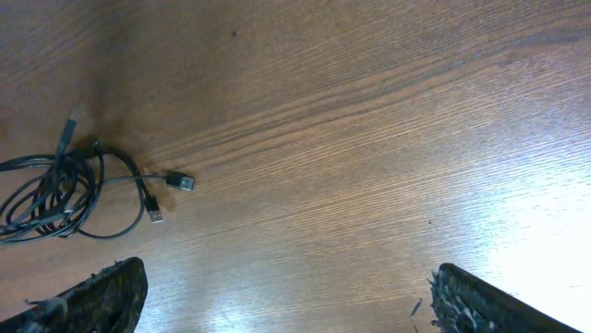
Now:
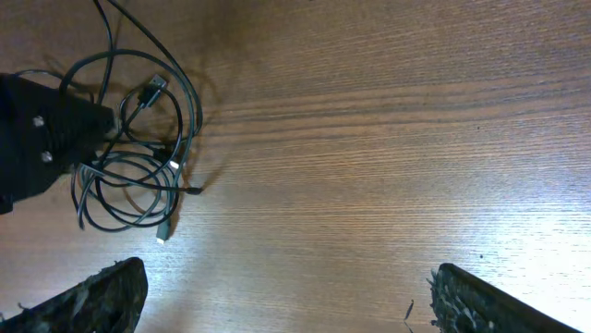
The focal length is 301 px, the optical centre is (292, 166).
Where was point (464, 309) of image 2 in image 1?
on the gripper
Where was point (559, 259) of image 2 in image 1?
[493, 208]
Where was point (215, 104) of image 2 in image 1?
[175, 140]
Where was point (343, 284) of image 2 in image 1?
[320, 276]
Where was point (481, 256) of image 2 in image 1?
[429, 222]
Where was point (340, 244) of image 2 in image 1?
[308, 240]
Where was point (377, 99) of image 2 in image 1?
[305, 105]
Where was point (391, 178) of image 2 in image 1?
[335, 170]
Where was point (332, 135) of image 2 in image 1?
[277, 144]
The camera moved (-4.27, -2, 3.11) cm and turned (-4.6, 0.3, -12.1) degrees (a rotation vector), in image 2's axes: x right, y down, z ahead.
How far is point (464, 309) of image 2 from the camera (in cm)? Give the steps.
Match in image 1: it moves with the camera, so can't triangulate
Depth by eye ≈ 7.8 cm
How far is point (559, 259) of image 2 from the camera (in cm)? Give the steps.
Match in image 1: (493, 208)
Lens distortion: small
With the camera's turn undone = (493, 208) rotated by (4.6, -0.3, 12.1) degrees = (478, 224)
Shift in x = 478 - 559 = -81 px
Pixels from centre = 478 - 292 = 186 px
Depth = (focal length · move right - pixels from centre · move ahead) / shift = (301 · (-4.27) - 186 · 3.11) / (-81) = (-1285.27 - 578.46) / (-81) = -1863.73 / (-81) = 23.0 cm
